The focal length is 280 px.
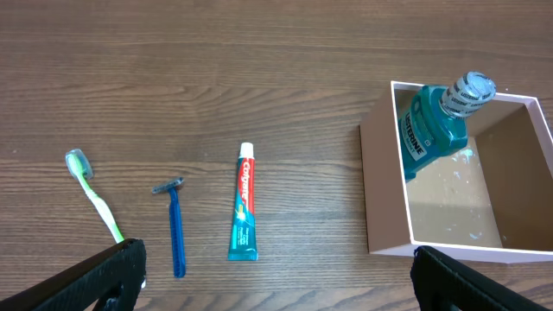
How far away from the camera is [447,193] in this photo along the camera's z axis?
386 millimetres

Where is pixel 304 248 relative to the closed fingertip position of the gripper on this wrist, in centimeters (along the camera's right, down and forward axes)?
(3.4, 7.8, 24.5)

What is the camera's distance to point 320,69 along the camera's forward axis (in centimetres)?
45.5

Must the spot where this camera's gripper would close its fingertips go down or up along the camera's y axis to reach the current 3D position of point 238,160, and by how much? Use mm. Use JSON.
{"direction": "up", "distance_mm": 29}

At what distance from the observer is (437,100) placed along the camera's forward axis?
282 mm

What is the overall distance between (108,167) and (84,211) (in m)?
0.059

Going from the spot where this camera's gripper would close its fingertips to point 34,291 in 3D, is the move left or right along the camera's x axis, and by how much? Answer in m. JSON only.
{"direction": "left", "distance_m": 0.051}

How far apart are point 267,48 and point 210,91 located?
124mm

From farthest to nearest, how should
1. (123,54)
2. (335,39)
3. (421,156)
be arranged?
1. (335,39)
2. (123,54)
3. (421,156)

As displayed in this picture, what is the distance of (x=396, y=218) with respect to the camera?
284 mm

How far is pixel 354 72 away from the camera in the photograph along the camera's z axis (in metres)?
0.460

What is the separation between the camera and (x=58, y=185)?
342 mm

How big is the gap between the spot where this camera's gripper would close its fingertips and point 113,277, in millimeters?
48

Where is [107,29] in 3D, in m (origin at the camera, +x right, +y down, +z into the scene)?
(-0.273, -0.204, 0.447)

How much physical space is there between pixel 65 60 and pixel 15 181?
19.2 centimetres

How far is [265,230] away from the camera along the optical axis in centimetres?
34.5

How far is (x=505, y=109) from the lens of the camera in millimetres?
355

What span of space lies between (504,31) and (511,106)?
29.7 centimetres

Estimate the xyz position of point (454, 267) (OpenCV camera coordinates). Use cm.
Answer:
(4.8, 3.0, 7.5)

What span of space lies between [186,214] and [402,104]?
299 millimetres

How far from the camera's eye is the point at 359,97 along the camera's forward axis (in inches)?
17.34

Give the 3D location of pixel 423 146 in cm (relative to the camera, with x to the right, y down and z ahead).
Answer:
(15.7, -1.1, 30.0)

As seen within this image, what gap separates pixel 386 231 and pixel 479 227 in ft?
0.553

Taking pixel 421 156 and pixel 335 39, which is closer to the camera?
pixel 421 156

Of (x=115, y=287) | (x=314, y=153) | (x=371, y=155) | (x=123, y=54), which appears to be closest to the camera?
(x=115, y=287)

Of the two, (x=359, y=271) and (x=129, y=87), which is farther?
(x=129, y=87)

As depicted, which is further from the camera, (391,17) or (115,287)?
(391,17)
